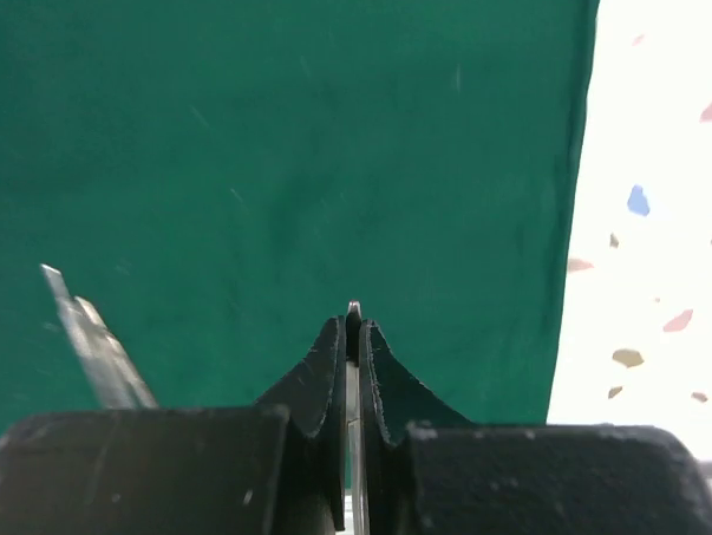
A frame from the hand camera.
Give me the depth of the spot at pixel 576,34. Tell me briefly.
0.207m from the camera.
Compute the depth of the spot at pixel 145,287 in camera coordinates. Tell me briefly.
About 0.275m.
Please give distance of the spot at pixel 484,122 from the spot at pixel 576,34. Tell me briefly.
0.053m or so.
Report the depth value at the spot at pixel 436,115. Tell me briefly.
Depth: 0.225m.
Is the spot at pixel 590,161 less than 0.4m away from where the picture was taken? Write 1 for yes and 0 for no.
1
